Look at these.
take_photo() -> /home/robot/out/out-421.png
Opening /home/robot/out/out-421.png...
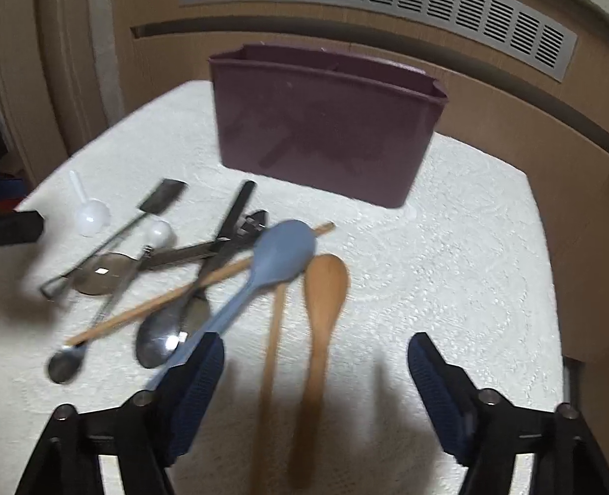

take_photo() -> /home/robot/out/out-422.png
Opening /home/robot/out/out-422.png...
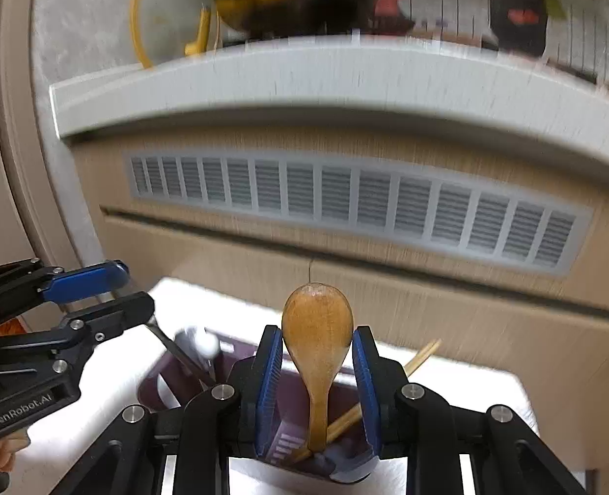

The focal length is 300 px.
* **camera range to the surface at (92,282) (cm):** 15.1
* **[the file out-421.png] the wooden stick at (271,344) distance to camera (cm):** 16.4
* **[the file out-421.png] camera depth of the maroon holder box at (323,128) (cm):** 21.5
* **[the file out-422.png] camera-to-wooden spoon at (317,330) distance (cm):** 12.2
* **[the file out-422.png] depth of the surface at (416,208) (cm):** 26.7
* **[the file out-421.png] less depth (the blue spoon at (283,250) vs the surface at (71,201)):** blue spoon at (283,250)
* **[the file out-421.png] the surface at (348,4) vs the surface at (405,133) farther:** surface at (348,4)
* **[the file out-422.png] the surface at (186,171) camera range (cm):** 35.6
